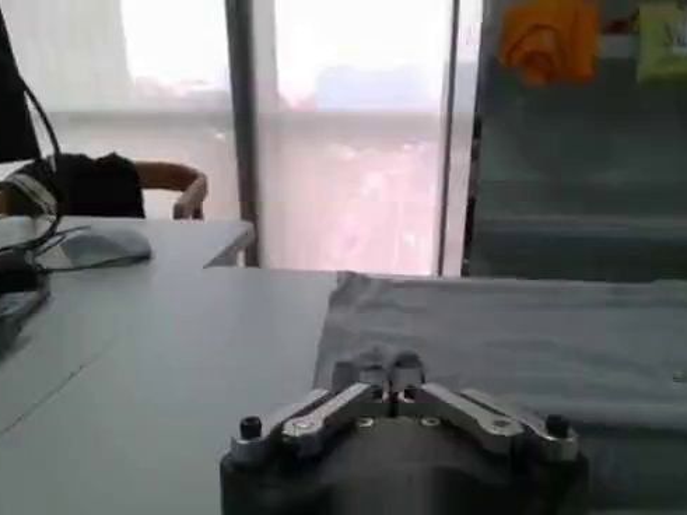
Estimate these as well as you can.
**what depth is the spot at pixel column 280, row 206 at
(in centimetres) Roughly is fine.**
168 centimetres.

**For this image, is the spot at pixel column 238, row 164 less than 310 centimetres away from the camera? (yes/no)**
Yes.

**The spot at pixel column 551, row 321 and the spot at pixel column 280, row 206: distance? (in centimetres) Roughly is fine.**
137 centimetres.

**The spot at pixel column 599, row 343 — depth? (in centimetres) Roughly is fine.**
36 centimetres.

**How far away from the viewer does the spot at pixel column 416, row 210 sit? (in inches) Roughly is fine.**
63 inches.

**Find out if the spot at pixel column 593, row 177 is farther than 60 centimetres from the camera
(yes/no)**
Yes.

